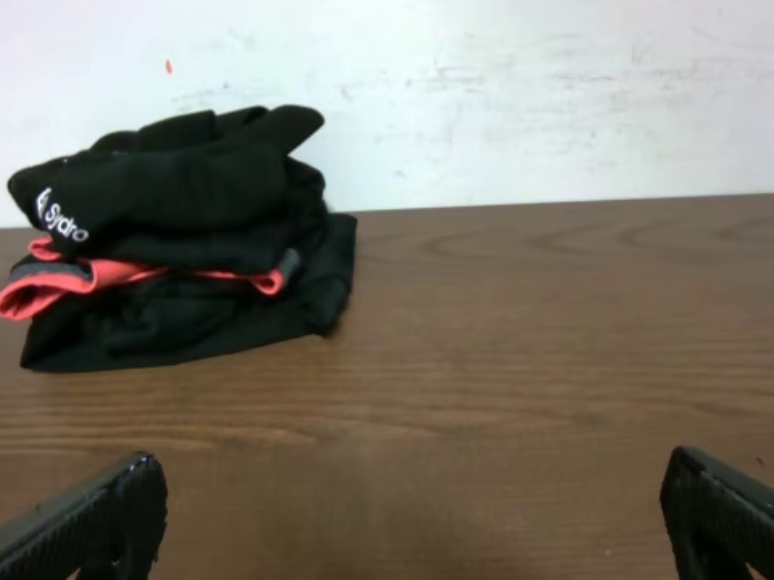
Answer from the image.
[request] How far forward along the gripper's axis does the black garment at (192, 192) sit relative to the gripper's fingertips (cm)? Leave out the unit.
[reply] 26.8
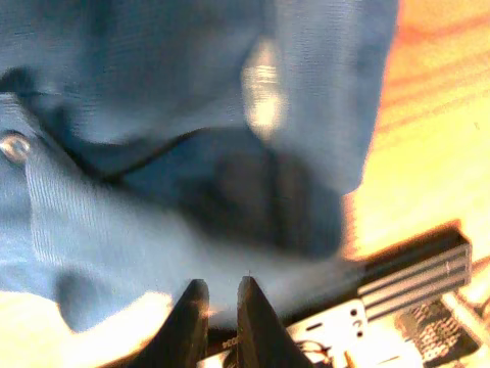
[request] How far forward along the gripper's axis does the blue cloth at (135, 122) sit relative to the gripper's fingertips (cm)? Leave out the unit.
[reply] 10.7
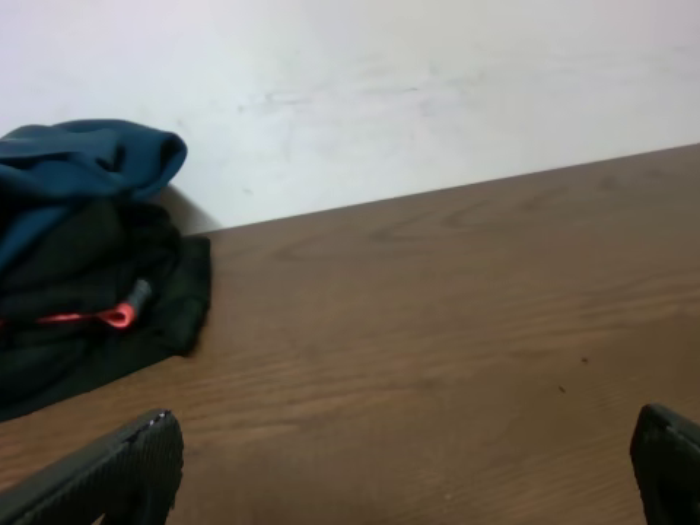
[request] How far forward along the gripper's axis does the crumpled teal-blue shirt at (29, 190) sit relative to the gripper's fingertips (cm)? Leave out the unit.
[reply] 22.7
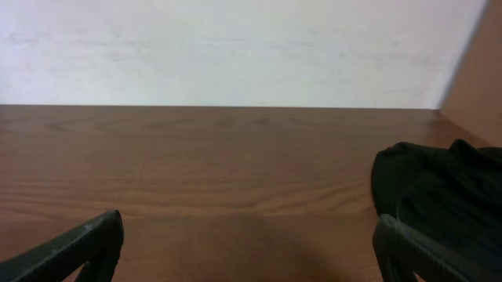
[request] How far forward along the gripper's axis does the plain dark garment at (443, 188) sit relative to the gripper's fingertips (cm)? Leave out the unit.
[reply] 20.1
